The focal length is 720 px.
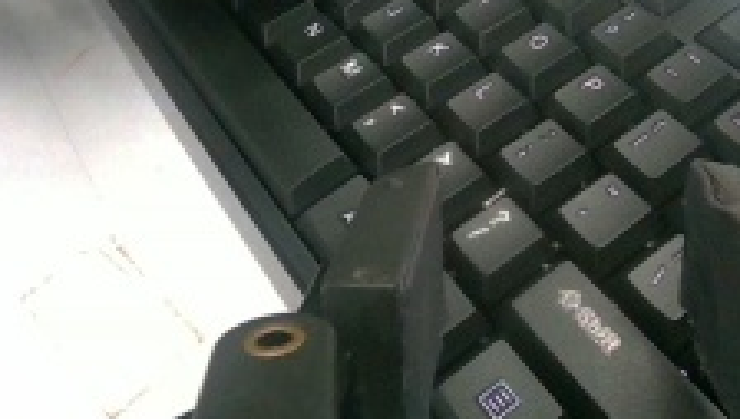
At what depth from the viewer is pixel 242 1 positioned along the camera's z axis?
198mm

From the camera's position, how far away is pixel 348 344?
7.4cm

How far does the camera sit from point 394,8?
7.07 inches

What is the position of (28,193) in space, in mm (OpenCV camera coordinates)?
(-84, -5, 200)

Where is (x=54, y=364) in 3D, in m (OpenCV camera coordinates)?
(-0.065, 0.033, 0.167)

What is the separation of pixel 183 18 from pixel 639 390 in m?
0.151

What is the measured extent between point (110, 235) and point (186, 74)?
0.044 meters

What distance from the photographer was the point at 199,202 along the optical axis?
18.5 cm

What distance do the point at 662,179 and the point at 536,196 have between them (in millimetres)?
25

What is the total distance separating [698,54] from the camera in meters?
0.147

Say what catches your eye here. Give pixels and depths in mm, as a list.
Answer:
- shift key (612, 357): 117 mm

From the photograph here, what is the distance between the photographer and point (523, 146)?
0.145 meters

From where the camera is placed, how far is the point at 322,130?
163mm

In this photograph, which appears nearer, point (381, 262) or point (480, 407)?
point (381, 262)

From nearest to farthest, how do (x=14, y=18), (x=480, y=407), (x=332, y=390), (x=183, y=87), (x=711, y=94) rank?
(x=332, y=390) → (x=480, y=407) → (x=711, y=94) → (x=183, y=87) → (x=14, y=18)

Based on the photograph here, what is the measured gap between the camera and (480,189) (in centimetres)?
14.3

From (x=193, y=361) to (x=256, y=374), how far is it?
0.320 ft

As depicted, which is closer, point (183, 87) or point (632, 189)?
point (632, 189)
